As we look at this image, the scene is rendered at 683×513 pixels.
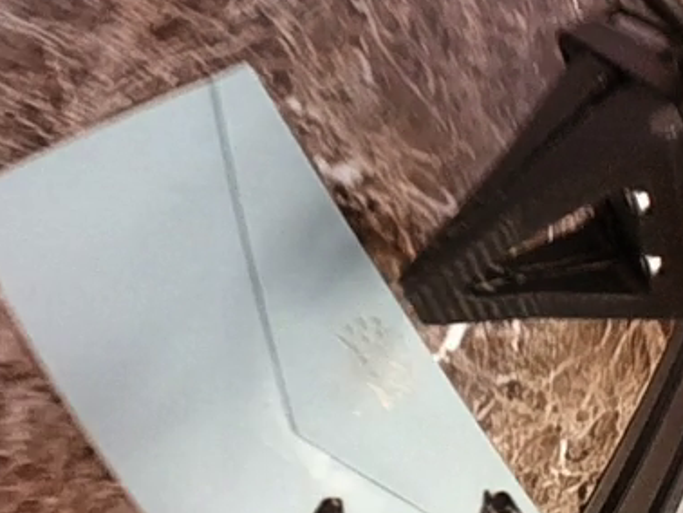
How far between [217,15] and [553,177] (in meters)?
0.139

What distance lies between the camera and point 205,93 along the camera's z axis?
0.657 ft

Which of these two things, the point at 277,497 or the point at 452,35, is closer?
the point at 277,497

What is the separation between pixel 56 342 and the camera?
6.35 inches

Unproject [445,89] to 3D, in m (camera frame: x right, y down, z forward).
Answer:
(0.044, -0.070, 0.253)

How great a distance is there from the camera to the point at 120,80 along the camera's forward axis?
0.619ft

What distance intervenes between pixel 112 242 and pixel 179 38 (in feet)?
0.252

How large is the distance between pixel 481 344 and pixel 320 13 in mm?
143

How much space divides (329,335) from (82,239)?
0.271ft

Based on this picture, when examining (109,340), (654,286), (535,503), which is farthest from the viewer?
(535,503)

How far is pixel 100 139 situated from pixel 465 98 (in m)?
0.153

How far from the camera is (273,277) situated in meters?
0.196

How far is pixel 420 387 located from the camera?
8.30 inches

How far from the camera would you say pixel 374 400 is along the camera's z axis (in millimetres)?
201

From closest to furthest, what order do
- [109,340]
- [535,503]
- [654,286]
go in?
[654,286] → [109,340] → [535,503]

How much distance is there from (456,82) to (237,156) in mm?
109

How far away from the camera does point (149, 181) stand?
184 mm

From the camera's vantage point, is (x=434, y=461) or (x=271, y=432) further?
(x=434, y=461)

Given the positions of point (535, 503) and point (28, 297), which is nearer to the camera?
point (28, 297)

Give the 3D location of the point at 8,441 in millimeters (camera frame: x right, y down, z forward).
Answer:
(-92, 52, 150)

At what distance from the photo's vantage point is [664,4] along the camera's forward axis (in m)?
0.117

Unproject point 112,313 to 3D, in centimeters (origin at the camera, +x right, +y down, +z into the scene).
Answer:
(-6.6, 1.7, 17.1)

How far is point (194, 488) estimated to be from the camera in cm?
16.9
